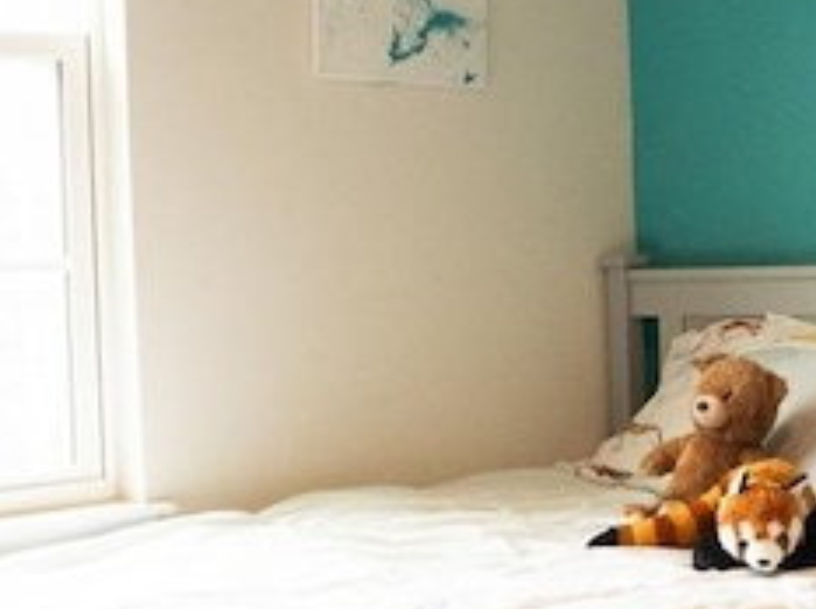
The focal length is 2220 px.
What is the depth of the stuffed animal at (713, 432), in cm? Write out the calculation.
Edges: (759, 361), (673, 501)
Physical span ≈ 28.2 cm
Span in pixels = √((759 − 673)² + (501 − 361)²) = 164 px
Depth = focal length × physical span / span in pixels = 2220 × 28.2 / 164 = 381.7 cm
